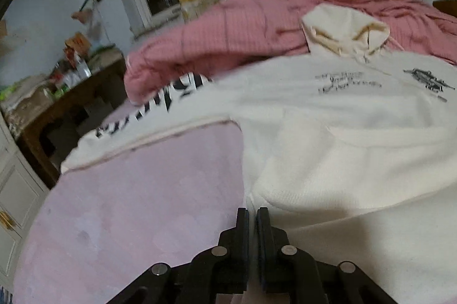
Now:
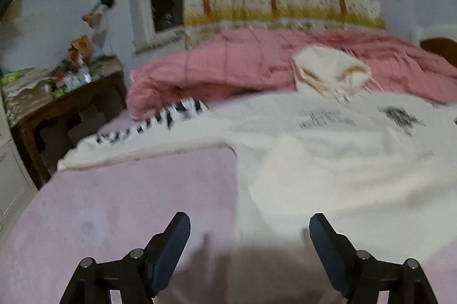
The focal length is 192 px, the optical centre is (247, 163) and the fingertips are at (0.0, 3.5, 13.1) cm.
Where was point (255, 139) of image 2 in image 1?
[265, 111]
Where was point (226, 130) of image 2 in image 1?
[230, 103]
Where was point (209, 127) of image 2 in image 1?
[211, 102]
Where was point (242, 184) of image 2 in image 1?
[248, 171]
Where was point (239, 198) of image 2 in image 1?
[243, 191]
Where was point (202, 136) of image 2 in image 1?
[203, 114]
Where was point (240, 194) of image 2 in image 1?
[244, 185]
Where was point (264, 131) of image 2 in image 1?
[276, 101]
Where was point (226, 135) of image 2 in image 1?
[231, 110]
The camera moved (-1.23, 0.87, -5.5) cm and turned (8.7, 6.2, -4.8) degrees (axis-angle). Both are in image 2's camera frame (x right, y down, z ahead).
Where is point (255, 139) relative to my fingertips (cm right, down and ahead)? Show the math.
Same point in image 1: (265, 111)
Lens distortion: small
Corrected for the turn = (265, 111) rotated by (-8.7, -6.2, 4.8) degrees = (247, 142)
Disparity in x = 247 − 255 = -8 px, too small to triangulate
Depth by eye ≈ 29.9 cm
Right of the camera ≈ 1.3 cm
Down from the camera ≈ -3.9 cm
Offset = (right, down, depth) − fingertips = (1.3, -3.9, 29.9) − (0.0, 3.5, 13.1) = (1.3, -7.4, 16.8) cm
Between the fingers? no
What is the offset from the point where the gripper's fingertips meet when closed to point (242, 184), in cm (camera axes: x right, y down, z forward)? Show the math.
Same point in image 1: (248, 171)
Lens distortion: small
Corrected for the turn = (248, 171) rotated by (-8.7, -6.2, 4.8) degrees = (225, 200)
Disparity in x = 225 − 242 = -17 px
Pixels from centre = 225 − 247 = -22 px
Depth = (focal length × move right − pixels from centre × move ahead) / disparity = (192 × (-1.23) − (-22) × (-5.5)) / (-17) = (-236.16 − 121) / (-17) = -357.16 / (-17) = 21.0 cm
Right of the camera = (x − centre x) × depth / focal length = (242 − 247) × 21.0 / 192 = -0.5 cm
Down from the camera = (y − centre y) × depth / focal length = (184 − 163) × 21.0 / 192 = 2.3 cm
Offset = (right, down, depth) − fingertips = (-0.5, 2.3, 21.0) − (0.0, 3.5, 13.1) = (-0.5, -1.2, 7.9) cm
Between the fingers? no
